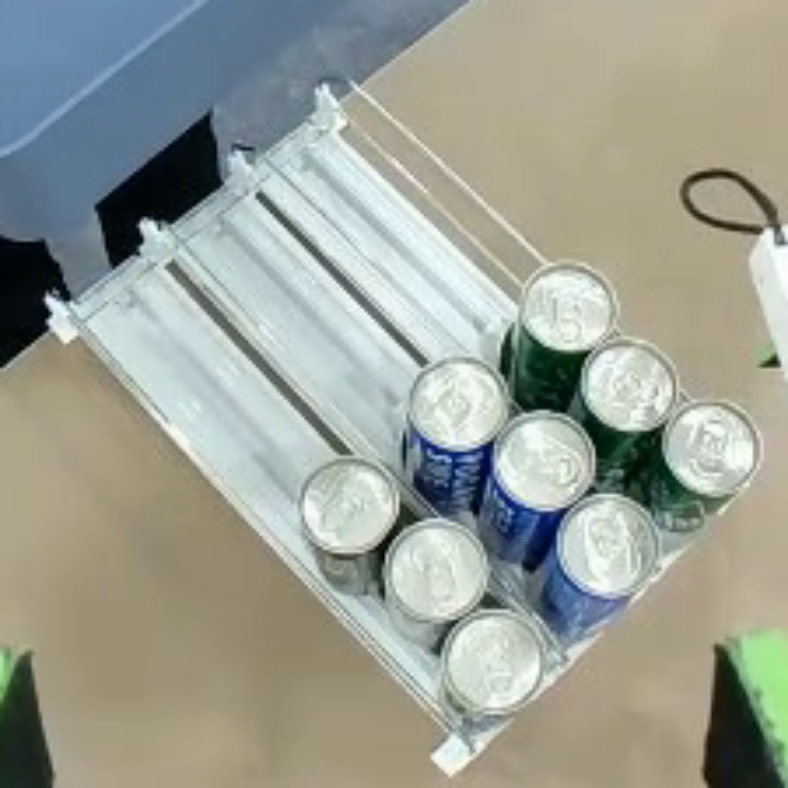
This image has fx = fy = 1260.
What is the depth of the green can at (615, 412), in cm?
65.2
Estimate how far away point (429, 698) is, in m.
0.69
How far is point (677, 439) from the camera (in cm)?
62.0
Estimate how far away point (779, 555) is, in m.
0.74
